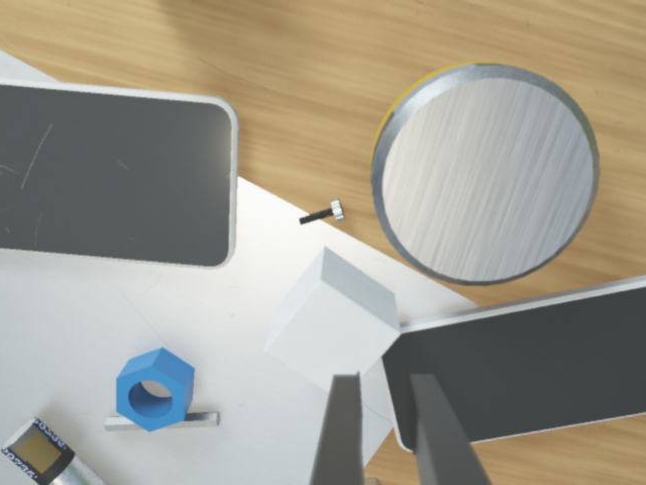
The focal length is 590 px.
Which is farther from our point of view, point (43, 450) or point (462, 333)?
point (43, 450)

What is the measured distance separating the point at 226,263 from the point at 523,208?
12.7 cm

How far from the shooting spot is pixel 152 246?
10.32 inches

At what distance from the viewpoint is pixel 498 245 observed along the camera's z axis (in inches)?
8.90

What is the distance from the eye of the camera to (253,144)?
0.831 feet

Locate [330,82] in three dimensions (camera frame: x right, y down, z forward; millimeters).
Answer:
(3, -65, 243)

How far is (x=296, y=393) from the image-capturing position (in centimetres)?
29.4

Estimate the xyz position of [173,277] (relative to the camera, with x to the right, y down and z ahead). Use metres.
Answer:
(-0.069, 0.016, 0.276)

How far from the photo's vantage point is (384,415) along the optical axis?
0.296m

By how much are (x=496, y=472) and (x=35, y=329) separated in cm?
24.0

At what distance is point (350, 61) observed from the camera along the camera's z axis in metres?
0.240

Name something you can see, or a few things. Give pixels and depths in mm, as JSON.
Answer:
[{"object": "bolt", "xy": [324, 213], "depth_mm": 255}, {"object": "nut", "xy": [147, 403], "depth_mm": 291}, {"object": "can", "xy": [483, 173], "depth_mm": 217}, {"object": "cube", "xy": [333, 321], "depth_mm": 235}, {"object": "phone", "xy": [555, 358], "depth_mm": 271}, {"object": "battery", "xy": [47, 457], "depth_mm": 293}]

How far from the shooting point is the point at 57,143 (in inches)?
9.79

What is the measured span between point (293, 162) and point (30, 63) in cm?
11.4

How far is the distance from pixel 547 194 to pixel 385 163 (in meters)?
0.061

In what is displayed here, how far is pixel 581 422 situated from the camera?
0.926 feet
